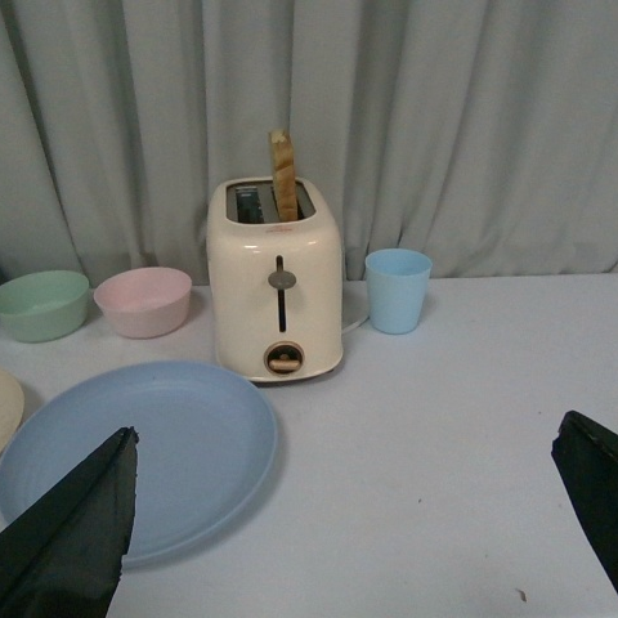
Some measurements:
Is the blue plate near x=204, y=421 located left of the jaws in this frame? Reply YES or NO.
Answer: YES.
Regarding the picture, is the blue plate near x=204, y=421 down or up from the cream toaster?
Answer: Down.
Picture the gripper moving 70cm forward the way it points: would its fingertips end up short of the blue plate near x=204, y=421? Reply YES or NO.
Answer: NO.
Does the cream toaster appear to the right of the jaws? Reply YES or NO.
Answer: NO.
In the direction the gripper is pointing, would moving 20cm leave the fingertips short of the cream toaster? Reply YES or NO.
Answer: YES.
